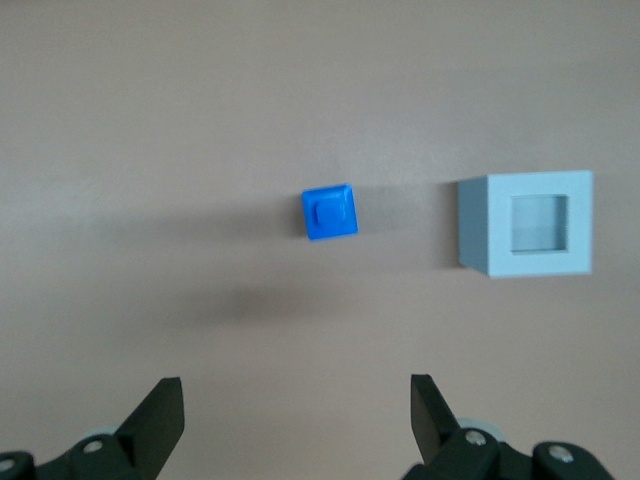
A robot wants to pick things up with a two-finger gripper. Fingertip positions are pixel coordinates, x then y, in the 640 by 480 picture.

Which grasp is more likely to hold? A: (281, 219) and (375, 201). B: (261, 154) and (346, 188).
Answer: A

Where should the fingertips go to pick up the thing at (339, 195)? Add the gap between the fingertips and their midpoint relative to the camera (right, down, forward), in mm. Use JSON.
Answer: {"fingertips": [[294, 217], [364, 207]], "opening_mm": 66, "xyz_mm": [5, -26, 359]}

